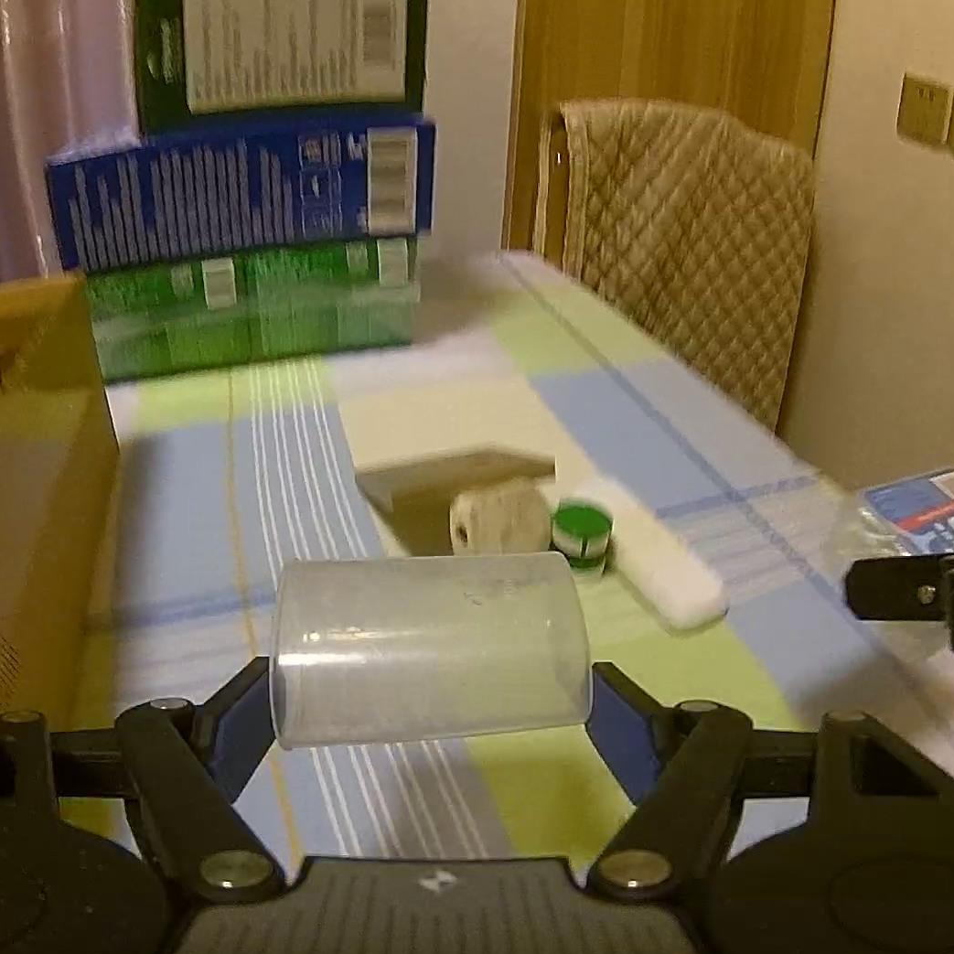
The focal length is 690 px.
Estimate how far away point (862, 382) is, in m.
0.83
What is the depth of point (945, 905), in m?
0.04
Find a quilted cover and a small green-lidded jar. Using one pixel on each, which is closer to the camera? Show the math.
Quilted cover: at (691, 239), depth ≈ 73.6 cm
Small green-lidded jar: at (582, 531), depth ≈ 32.9 cm
Comparison: 32.9 < 73.6
Answer: small green-lidded jar
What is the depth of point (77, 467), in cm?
31.8
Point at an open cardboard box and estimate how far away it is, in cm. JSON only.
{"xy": [24, 440], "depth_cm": 24.2}
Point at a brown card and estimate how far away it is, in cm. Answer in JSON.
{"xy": [454, 481], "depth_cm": 33.4}
